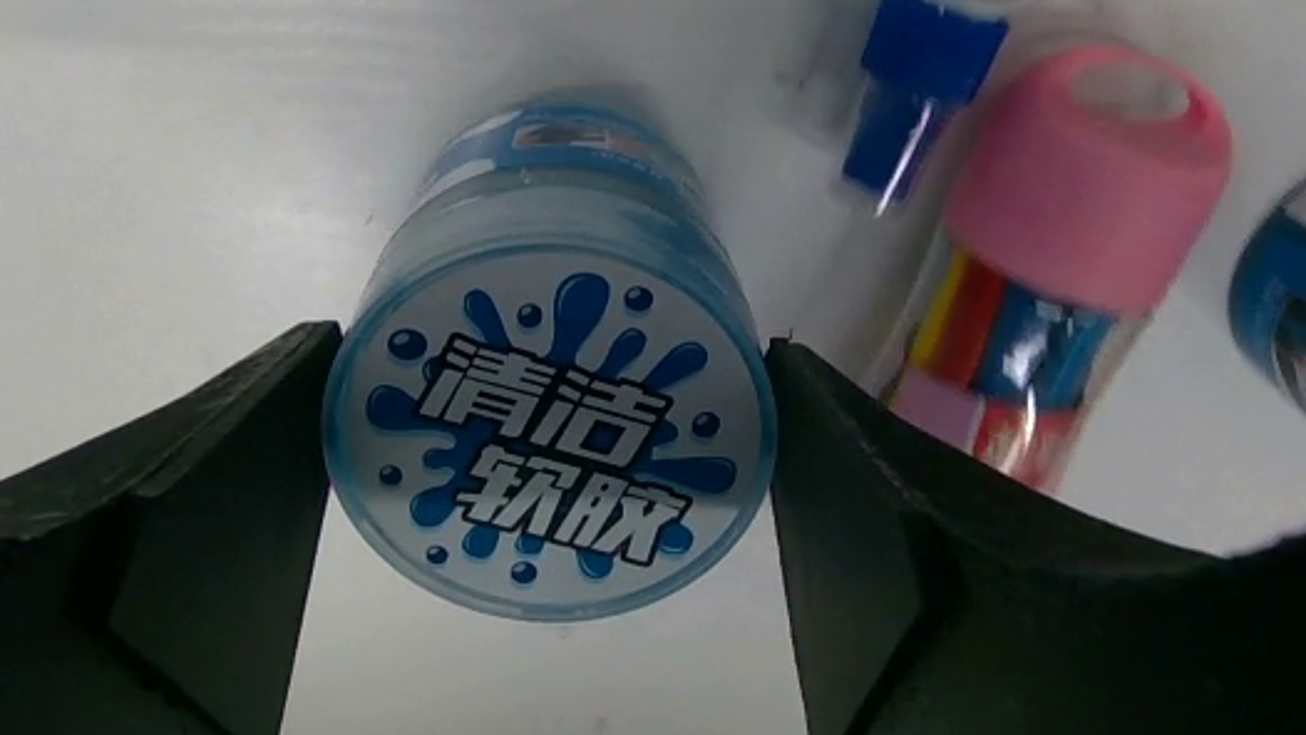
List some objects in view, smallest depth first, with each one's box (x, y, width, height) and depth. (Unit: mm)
1. blue cylindrical container: [323, 99, 454, 522], 131 mm
2. pink capped bottle: [876, 45, 356, 447], 167 mm

